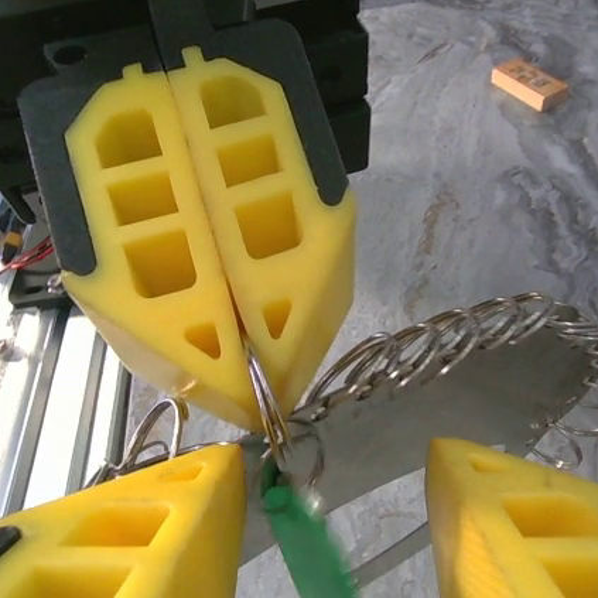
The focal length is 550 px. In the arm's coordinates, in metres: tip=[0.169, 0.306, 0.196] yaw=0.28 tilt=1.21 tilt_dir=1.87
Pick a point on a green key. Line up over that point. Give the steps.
Green key: pixel (304, 549)
Going straight down, the gripper lands: below the image
Error right in the image ≈ -0.007 m
Error up in the image ≈ -0.007 m (measured in the arm's xy plane; from this camera angle, the point appears above the landing spot)
Image right, in the arm's axes = (cos(yaw), sin(yaw)) = (cos(0.28), sin(0.28)) = (0.961, 0.276)
Image up, in the arm's axes = (-sin(yaw), cos(yaw)) = (-0.276, 0.961)
Move = error right × image right + error up × image up = -0.007 × (0.961, 0.276) + (-0.007) × (-0.276, 0.961) = (-0.005, -0.009) m
New position = tip + move = (0.169, 0.306) + (-0.005, -0.009) = (0.164, 0.297) m
Distance to move = √((-0.005)² + (-0.009)²) = 0.010 m
Lined up before moving (within 0.02 m)? 0.010 < 0.02, so yes
